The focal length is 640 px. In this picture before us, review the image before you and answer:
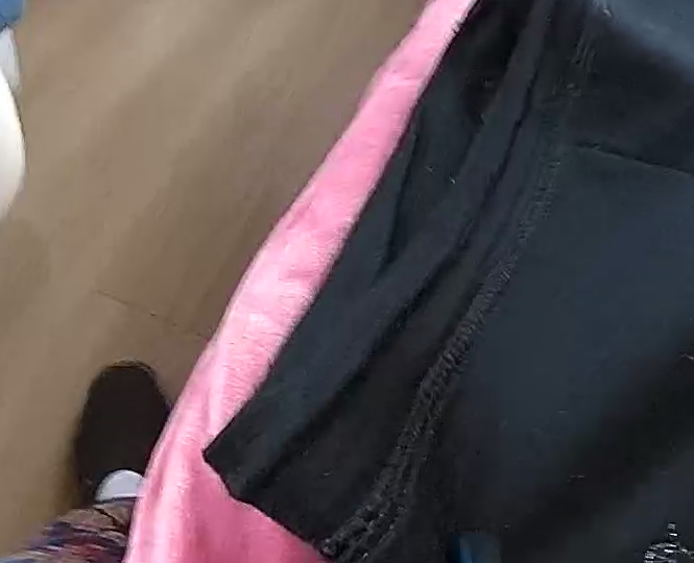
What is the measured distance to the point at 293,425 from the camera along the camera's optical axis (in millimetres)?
131

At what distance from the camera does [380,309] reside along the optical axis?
0.149 meters

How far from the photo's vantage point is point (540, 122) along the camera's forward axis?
0.188 metres

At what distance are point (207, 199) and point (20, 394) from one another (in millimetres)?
308

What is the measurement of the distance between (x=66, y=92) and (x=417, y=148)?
0.772m

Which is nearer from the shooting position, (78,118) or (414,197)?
(414,197)

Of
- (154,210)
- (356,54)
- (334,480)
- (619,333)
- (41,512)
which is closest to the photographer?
(334,480)

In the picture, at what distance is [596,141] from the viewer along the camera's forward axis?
0.191 metres

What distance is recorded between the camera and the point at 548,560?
12.7cm

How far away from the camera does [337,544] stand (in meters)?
0.120

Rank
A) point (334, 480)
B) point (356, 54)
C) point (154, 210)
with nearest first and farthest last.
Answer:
point (334, 480)
point (154, 210)
point (356, 54)

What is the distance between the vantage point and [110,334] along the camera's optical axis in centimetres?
64.3

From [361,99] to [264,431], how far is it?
79.1cm

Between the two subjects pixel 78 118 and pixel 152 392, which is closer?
pixel 152 392

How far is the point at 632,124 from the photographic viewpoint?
7.67 inches

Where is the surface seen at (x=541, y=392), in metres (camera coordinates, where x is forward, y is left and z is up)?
(0.144, -0.046, -0.026)

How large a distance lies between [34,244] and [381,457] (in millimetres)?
670

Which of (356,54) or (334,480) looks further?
(356,54)

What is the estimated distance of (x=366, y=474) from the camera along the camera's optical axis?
12.8cm

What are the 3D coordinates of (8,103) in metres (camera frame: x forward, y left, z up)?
(0.548, 0.332, 0.183)

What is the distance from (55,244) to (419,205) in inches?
24.40

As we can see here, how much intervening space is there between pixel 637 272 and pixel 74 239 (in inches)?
26.07

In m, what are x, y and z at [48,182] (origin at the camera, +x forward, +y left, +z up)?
(0.727, 0.370, 0.131)
